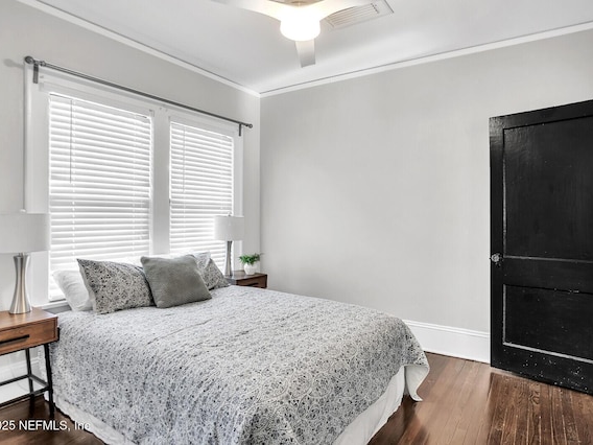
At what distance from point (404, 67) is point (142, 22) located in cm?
242

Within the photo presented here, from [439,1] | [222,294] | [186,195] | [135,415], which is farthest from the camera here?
[186,195]

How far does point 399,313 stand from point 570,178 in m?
1.94

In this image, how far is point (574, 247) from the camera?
280cm

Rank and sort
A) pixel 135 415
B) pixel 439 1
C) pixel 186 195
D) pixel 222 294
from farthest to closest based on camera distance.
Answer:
1. pixel 186 195
2. pixel 222 294
3. pixel 439 1
4. pixel 135 415

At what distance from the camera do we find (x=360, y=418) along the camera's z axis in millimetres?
2062

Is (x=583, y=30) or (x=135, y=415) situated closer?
(x=135, y=415)

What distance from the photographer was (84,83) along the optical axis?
313cm

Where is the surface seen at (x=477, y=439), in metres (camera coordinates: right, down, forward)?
(1.07, 1.28, 2.22)

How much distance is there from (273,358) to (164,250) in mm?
2278

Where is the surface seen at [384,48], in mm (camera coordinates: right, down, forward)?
(823, -1616, 3533)

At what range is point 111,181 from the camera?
10.9 ft

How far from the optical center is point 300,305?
281 cm

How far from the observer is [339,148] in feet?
13.9

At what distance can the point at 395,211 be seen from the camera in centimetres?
387

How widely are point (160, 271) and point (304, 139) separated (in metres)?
2.32

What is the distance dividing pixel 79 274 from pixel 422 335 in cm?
307

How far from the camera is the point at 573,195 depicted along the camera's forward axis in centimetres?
281

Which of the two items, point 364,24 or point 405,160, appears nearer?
point 364,24

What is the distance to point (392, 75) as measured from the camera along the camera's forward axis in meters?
3.88

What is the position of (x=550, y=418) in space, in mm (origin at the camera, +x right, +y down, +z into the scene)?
(1653, 1272, 2428)

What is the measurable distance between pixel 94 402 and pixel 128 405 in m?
0.36
